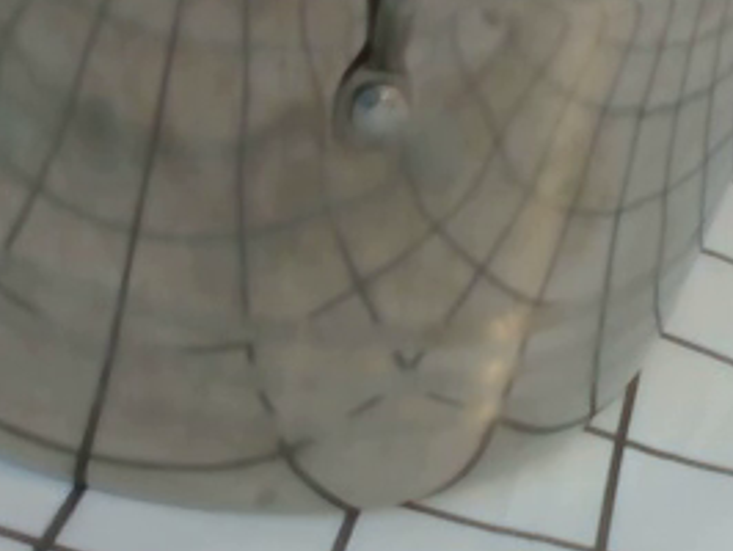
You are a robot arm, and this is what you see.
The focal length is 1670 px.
The distance between the lens and point (x=643, y=219) is 30 centimeters.
Point (x=527, y=356) lies at a distance from point (x=84, y=202) of about 9 centimeters.
When point (x=84, y=202) and point (x=527, y=356) are compared by distance to the camera, the closer is point (x=84, y=202).
The estimated depth of point (x=56, y=155) from the camera is 26 centimeters.
The real-world distance between point (x=139, y=320) and point (x=596, y=232) is approximately 8 centimeters.
By my estimate, point (x=398, y=453) is 31 centimeters from the camera.
As the crow flies, point (x=398, y=453) to point (x=56, y=155) is 9 centimeters.
